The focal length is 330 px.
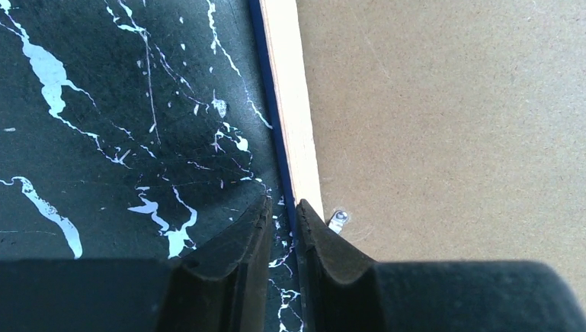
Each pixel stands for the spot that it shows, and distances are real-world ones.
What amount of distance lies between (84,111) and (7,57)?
0.101 ft

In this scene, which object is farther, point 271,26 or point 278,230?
point 278,230

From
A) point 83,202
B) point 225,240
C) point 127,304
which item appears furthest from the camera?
point 83,202

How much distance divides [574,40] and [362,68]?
0.14 metres

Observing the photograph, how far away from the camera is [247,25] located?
145mm

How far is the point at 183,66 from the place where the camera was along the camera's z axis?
143 millimetres

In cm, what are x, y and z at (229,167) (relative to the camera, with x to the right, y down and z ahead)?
(-3.2, 0.1, 16.8)

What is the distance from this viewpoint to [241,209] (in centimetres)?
18.0

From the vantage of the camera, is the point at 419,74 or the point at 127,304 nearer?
the point at 127,304

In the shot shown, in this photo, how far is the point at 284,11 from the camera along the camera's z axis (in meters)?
0.14

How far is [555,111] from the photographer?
219mm

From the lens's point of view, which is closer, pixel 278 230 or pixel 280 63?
pixel 280 63

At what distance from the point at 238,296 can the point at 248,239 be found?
1.22 inches

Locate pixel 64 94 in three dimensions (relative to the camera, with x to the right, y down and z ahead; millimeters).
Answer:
(-94, -29, 132)

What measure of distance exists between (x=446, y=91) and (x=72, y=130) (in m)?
0.19

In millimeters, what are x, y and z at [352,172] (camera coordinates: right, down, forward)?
(36, 4, 202)

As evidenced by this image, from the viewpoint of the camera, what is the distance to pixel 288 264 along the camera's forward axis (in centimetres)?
20.7

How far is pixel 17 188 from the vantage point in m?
0.14

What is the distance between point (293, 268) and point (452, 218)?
123 millimetres

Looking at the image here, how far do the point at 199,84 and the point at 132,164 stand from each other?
4.9 cm

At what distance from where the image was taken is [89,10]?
0.406ft

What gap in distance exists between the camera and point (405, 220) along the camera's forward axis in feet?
0.76

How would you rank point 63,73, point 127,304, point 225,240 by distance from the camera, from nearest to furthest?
point 127,304 < point 225,240 < point 63,73
